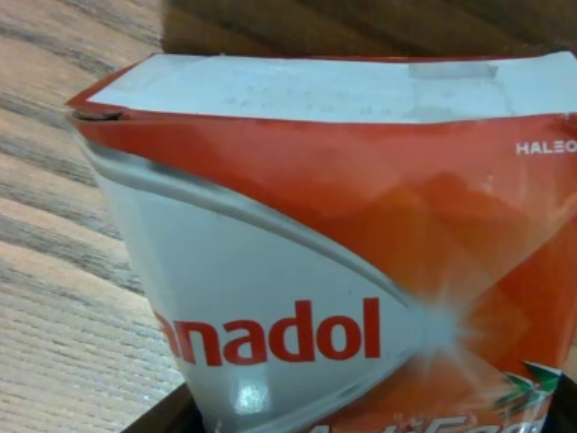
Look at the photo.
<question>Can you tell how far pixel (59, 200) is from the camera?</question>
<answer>I'd say 10.9 cm.</answer>
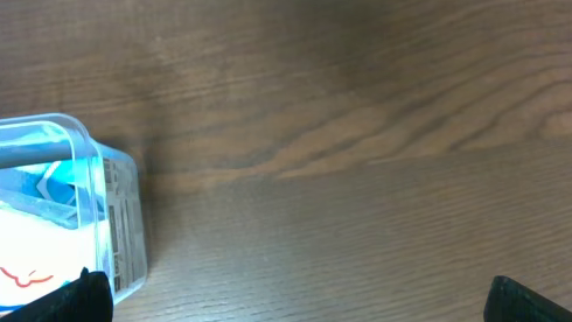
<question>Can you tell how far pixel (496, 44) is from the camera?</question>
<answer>I'd say 31.3 cm.</answer>
